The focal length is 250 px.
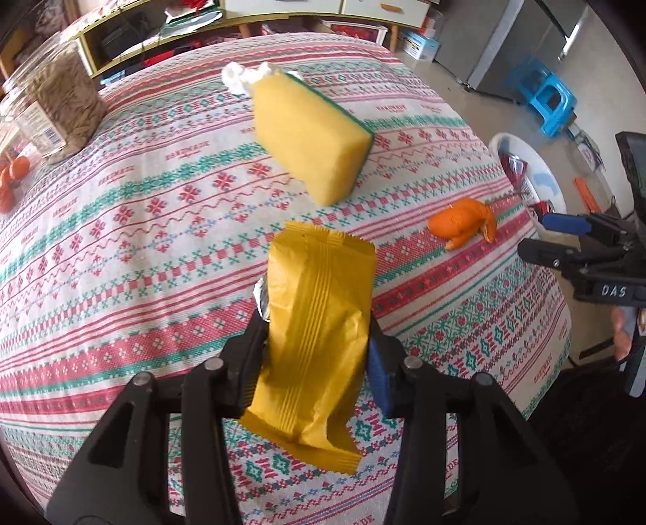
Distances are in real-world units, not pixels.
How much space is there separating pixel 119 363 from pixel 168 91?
275 millimetres

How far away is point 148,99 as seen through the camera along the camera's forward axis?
0.195 meters

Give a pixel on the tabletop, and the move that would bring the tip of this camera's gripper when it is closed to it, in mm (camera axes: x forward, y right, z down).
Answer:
(161, 250), offset (12, -100, -37)

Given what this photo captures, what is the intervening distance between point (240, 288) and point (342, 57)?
0.318 meters

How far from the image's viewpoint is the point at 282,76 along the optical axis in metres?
0.135

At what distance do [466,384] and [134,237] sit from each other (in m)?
0.202

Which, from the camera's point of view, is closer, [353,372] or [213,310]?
[353,372]

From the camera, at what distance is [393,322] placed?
143 millimetres

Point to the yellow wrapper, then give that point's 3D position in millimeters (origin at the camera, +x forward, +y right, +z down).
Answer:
(318, 323), at (92, 2, 26)

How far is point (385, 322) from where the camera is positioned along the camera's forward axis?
0.143 meters

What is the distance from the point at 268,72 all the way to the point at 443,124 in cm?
20.1

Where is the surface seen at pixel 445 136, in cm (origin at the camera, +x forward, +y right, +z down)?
(21.9, 14.3, -12.7)

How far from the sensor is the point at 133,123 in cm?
17.8

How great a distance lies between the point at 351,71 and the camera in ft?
0.800

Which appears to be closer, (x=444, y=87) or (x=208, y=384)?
(x=208, y=384)

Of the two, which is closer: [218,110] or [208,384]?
[208,384]

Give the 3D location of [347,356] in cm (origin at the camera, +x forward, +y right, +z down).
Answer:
(9.0, 1.3, 4.0)

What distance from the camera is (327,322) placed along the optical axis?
9.2cm

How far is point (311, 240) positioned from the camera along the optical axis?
103 millimetres
